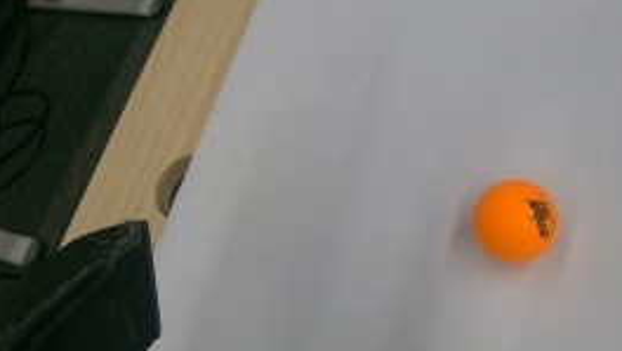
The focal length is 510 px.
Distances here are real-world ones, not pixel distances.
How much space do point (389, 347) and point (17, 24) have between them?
1816mm

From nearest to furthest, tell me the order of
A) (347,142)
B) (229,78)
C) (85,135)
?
(347,142) < (229,78) < (85,135)

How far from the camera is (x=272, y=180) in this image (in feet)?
1.057

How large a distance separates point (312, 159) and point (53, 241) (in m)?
1.151

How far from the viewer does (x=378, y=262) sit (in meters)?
0.276

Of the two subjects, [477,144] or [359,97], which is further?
[359,97]

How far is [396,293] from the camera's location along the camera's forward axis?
26.5 centimetres

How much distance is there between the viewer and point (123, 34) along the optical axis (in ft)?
4.992

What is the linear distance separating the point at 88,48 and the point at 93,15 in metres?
0.124

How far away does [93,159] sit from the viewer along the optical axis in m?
1.352

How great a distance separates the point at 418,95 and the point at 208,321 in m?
0.183

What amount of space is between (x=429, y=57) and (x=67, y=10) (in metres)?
1.608

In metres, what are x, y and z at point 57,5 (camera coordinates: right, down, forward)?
(-0.754, -0.506, 1.642)

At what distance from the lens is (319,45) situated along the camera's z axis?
0.356 metres

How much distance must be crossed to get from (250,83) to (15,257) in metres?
1.130

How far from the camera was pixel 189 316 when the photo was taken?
11.86 inches

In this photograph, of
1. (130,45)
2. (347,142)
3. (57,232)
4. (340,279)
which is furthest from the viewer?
(130,45)

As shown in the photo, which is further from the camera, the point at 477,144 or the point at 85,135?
the point at 85,135

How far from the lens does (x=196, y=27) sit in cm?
43.5

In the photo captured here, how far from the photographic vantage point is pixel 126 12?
153.0cm

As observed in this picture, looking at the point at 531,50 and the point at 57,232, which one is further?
the point at 57,232

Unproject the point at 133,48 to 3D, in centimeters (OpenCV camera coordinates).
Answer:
(-48.4, -34.8, 148.4)

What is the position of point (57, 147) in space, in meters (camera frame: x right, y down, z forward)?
(-0.659, -0.071, 1.414)
